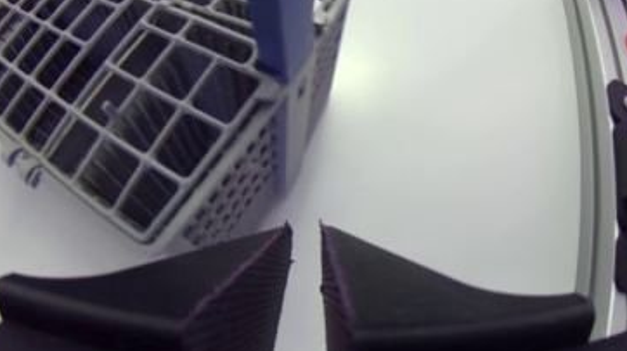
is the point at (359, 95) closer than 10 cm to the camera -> no
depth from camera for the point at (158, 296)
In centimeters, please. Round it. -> Roughly 5 cm.
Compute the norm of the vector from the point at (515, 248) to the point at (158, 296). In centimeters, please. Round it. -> ~23 cm
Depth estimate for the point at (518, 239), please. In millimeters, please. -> Approximately 227 mm.
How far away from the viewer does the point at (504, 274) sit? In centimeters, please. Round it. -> Roughly 22 cm.
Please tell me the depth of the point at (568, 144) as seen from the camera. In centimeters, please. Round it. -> Somewhere near 26 cm.
